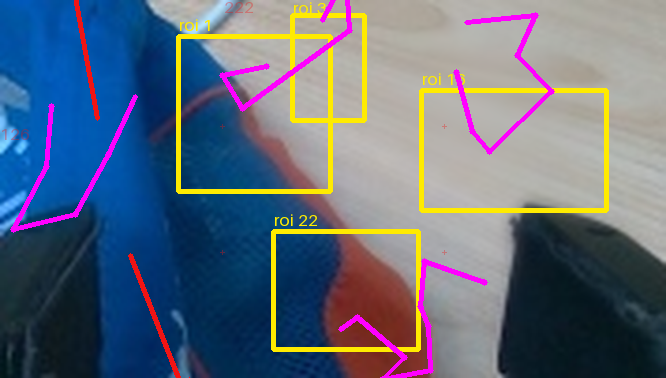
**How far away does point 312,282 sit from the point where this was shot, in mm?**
172 millimetres

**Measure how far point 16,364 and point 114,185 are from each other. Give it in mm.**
78 millimetres

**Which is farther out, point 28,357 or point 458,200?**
point 458,200

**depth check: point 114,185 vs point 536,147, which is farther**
point 536,147

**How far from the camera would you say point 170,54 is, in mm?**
206 millimetres

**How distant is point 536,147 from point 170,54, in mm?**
112 millimetres

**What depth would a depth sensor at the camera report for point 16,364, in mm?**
66 millimetres

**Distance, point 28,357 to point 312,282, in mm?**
105 millimetres

